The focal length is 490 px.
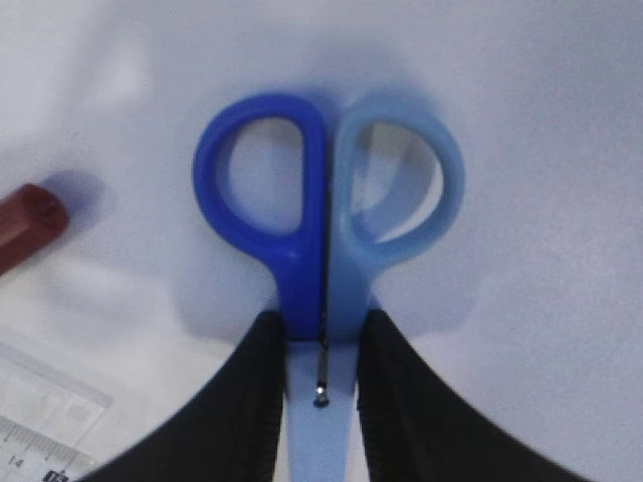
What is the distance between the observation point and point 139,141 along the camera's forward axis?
0.326 feet

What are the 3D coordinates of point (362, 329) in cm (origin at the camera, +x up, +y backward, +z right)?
(-2.4, -11.2, 0.9)

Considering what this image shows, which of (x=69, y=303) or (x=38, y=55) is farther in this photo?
(x=69, y=303)

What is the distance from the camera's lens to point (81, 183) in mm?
103

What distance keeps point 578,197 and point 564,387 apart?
2.18 inches

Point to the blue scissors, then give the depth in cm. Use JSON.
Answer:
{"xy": [322, 231], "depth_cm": 10.0}

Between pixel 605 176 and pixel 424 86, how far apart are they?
4.4cm

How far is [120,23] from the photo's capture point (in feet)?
0.295

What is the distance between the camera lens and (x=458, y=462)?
0.063 m

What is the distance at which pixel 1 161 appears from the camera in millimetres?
101

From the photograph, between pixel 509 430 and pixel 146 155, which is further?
pixel 509 430

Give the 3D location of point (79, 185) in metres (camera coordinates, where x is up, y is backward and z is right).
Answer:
(0.008, -0.103, -0.051)

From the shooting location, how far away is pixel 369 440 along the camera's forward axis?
10.6 centimetres

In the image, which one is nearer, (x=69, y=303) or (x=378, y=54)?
(x=378, y=54)

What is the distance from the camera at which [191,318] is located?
11.9 centimetres

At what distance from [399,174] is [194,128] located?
1.67 inches

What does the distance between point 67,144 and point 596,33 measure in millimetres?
104

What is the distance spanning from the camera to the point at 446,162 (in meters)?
0.096
